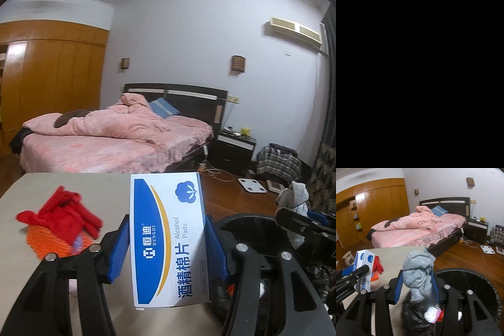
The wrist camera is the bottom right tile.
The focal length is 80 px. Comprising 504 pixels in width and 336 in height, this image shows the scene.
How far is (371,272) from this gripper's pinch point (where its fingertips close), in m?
0.109

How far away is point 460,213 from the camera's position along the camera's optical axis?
1.723 metres

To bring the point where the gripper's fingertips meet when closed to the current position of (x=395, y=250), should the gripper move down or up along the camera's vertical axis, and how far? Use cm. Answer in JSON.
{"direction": "up", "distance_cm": 4.8}

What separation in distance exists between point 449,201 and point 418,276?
238.3cm

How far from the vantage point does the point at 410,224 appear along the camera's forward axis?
44.11 inches

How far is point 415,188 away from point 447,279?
3.468 m

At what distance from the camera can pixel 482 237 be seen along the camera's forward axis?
1.276m

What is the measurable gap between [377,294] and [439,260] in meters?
1.162

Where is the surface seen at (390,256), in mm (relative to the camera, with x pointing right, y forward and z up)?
(-199, 500, -30)

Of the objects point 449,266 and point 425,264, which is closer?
point 425,264

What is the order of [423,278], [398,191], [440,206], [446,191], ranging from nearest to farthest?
[423,278]
[446,191]
[440,206]
[398,191]

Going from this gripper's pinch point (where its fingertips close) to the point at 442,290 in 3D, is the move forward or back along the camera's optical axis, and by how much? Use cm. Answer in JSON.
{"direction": "back", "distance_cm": 5.4}

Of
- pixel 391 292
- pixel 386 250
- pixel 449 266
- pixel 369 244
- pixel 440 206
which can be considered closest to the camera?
pixel 391 292

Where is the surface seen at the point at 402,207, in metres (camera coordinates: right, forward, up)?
(-0.792, 3.150, 2.023)

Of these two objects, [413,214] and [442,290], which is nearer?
[442,290]

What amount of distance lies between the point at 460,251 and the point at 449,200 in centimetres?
151.9

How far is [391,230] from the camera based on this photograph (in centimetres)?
130.6

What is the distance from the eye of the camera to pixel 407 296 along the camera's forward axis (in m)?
0.222

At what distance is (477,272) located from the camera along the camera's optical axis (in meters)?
0.265

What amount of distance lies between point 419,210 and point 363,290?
1743mm

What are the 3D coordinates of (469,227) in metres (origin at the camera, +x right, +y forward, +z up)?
(1.113, 1.456, 0.549)

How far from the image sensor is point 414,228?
1.144m

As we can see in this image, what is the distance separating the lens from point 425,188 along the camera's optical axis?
7.045 feet

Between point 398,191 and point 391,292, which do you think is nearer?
point 391,292

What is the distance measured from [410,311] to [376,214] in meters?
3.368

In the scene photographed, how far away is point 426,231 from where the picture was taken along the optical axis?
40.62 inches

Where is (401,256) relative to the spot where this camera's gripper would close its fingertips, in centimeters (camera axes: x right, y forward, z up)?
(-10.9, 35.2, 0.9)
